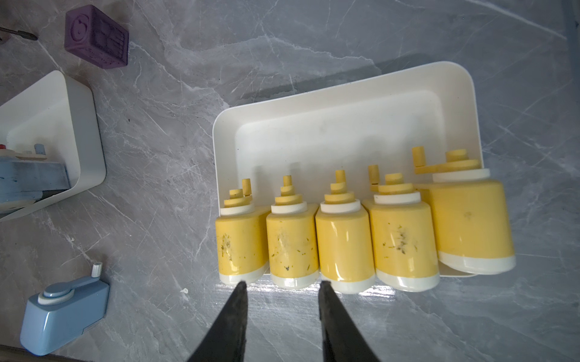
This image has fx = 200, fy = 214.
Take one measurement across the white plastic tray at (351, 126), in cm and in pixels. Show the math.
Real size ≈ 27.2 cm
Edge pixels: (216, 171), (476, 113)
Apparent size = √((476 − 216)² + (171 − 113)²) = 266 px
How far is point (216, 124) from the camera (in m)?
0.25
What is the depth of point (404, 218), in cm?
15.5
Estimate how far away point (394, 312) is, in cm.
23.3
